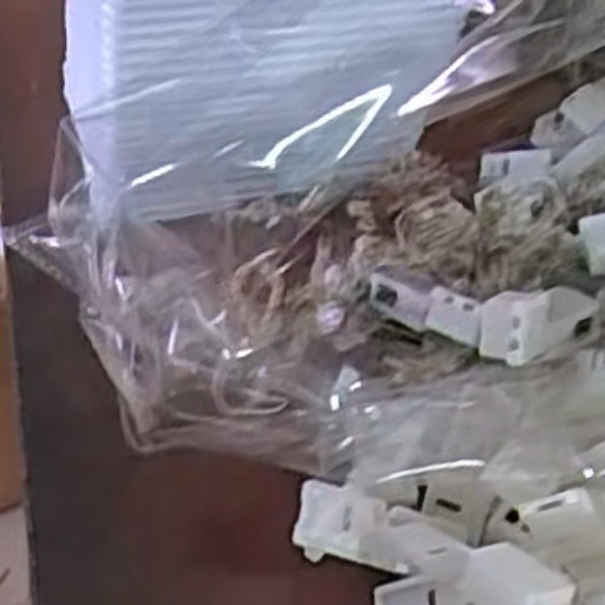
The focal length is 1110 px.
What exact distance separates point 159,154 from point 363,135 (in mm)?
77

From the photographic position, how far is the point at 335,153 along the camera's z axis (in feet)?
1.400

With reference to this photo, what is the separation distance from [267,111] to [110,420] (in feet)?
0.420

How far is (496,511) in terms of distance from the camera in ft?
1.142

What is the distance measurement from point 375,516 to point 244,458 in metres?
0.047

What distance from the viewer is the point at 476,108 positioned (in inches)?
17.10

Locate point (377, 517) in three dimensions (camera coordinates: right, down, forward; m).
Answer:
(0.022, 0.065, 0.338)

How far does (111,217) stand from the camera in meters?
0.415

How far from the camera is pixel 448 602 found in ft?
1.071

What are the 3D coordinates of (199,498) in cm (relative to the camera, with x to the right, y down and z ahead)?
(-3.3, 6.3, 35.3)

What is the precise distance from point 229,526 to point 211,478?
0.056 ft

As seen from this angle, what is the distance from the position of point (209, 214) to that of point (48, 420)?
106 millimetres

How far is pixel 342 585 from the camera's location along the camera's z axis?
1.110 feet

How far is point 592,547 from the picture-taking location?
1.078 ft

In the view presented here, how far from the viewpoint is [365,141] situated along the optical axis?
0.426 m

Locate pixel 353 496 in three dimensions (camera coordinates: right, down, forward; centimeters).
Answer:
(1.5, 5.8, 33.6)

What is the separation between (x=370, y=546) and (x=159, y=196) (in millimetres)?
157

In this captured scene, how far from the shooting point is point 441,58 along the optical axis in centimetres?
41.0
